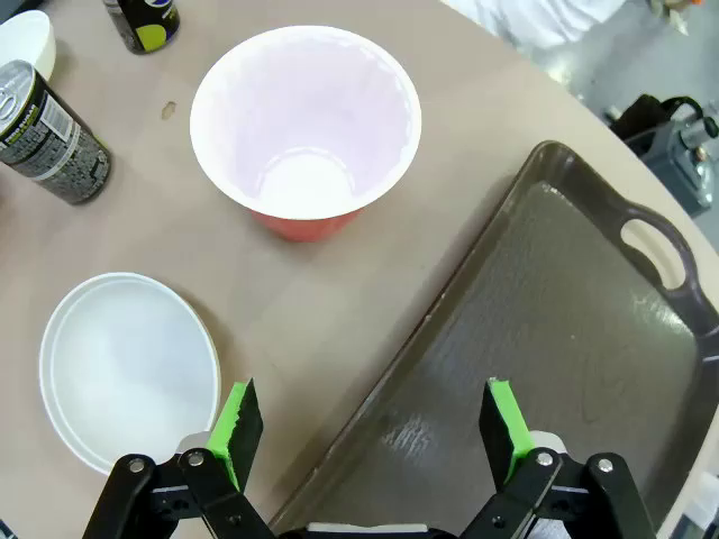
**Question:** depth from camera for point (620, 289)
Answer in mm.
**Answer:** The depth is 281 millimeters.

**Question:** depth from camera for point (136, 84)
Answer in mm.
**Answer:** The depth is 258 millimeters.

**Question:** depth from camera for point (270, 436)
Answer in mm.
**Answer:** The depth is 234 millimeters.

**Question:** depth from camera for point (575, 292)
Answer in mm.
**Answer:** The depth is 274 millimeters.

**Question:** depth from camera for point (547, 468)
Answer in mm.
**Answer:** The depth is 86 millimeters.

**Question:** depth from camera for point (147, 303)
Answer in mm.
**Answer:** The depth is 237 millimeters.

